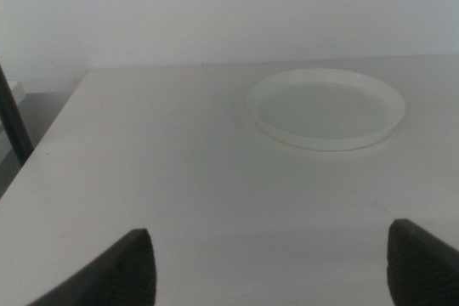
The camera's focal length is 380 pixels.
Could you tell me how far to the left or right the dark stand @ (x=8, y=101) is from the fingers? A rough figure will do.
left 25 centimeters

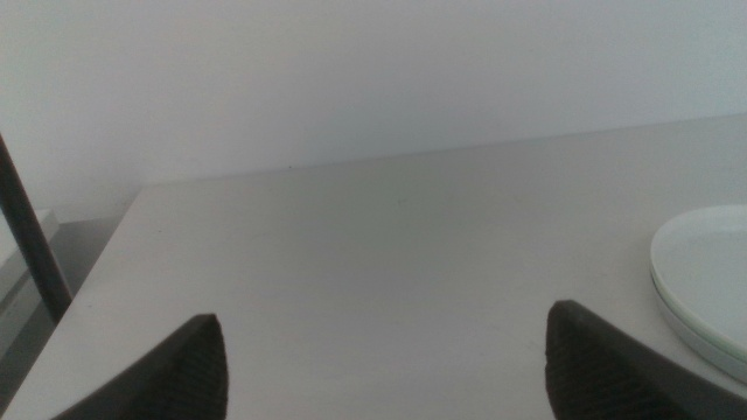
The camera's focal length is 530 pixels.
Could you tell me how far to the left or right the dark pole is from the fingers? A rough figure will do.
left 26 centimeters

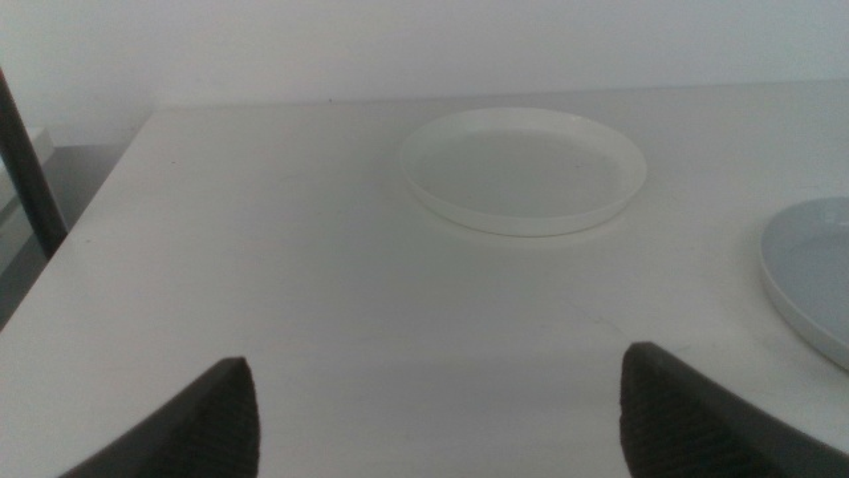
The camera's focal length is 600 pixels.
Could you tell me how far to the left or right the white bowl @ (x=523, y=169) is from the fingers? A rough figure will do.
right 8 centimeters

